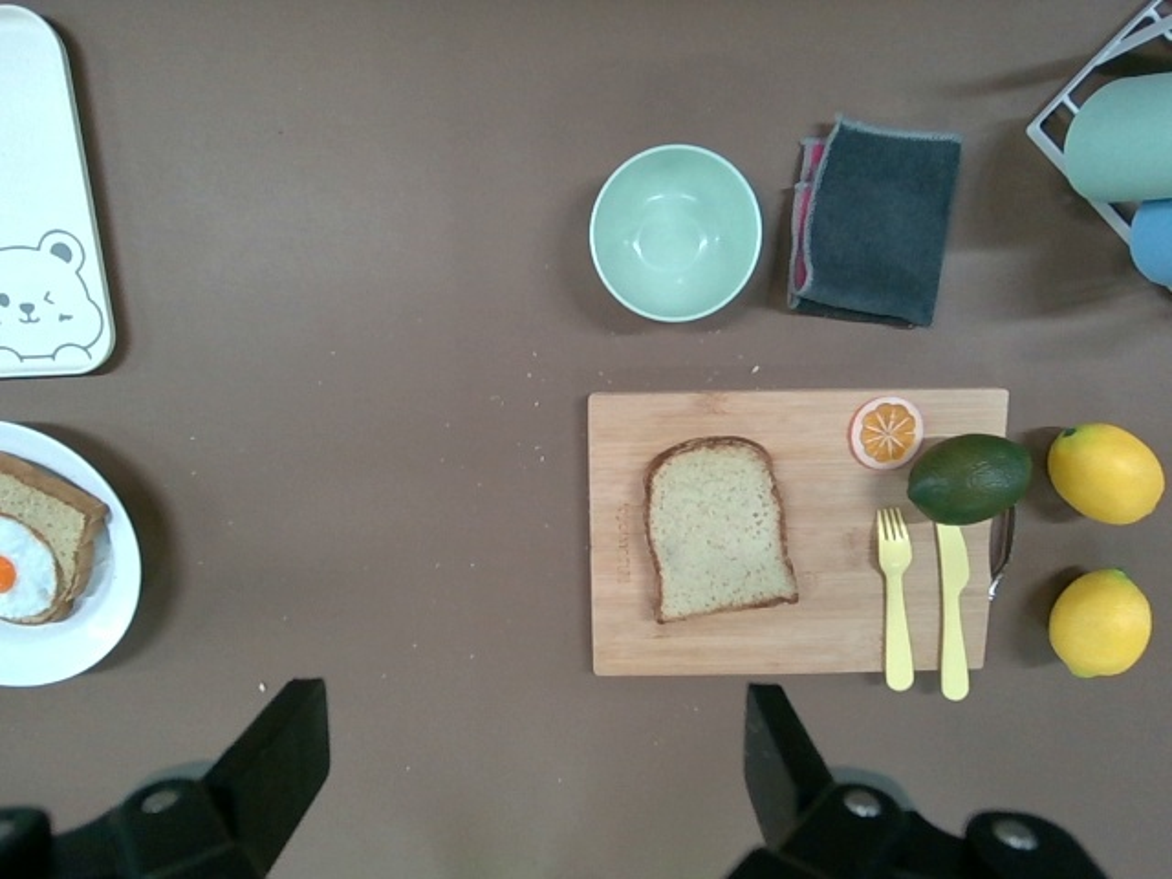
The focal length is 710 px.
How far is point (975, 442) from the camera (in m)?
0.509
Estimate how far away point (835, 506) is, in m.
0.567
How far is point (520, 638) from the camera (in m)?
0.606
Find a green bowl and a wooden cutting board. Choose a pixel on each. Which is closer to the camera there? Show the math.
Green bowl: at (676, 233), depth ≈ 53.1 cm
Wooden cutting board: at (806, 630), depth ≈ 58.7 cm
Comparison: 53.1 < 58.7
Closer: green bowl
